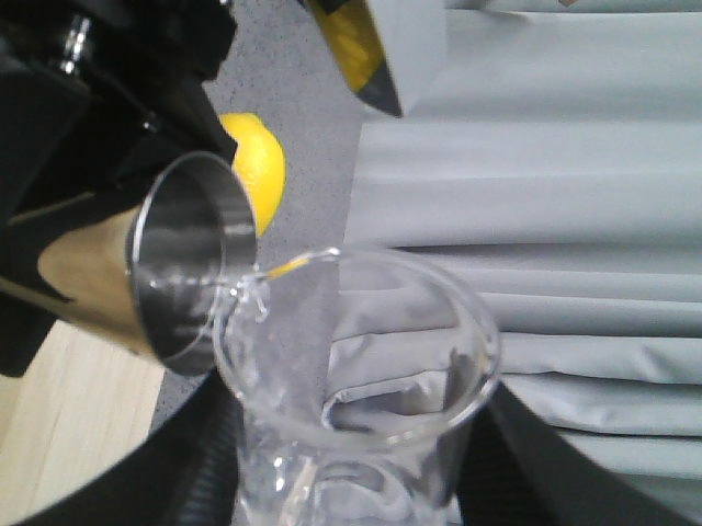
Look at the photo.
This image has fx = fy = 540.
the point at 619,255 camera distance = 62.1 centimeters
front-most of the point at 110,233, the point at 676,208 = the point at 110,233
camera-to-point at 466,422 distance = 8.8 centimeters
